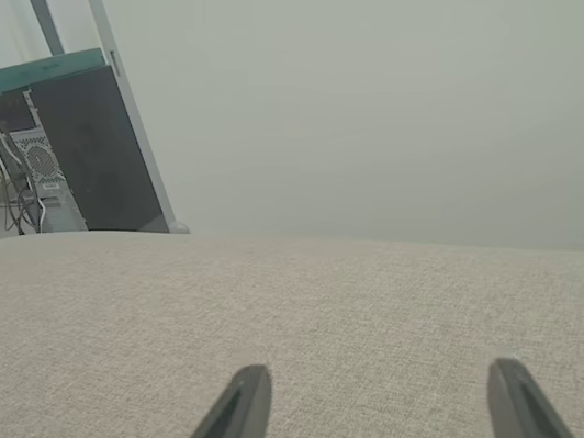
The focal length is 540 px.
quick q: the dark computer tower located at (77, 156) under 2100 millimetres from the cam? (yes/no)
yes

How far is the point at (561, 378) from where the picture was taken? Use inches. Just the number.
7.6

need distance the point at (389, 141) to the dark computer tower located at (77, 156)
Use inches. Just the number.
38.3

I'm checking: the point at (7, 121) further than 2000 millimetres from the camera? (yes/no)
no

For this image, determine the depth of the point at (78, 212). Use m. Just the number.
1.430

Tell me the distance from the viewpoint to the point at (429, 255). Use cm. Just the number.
35.4

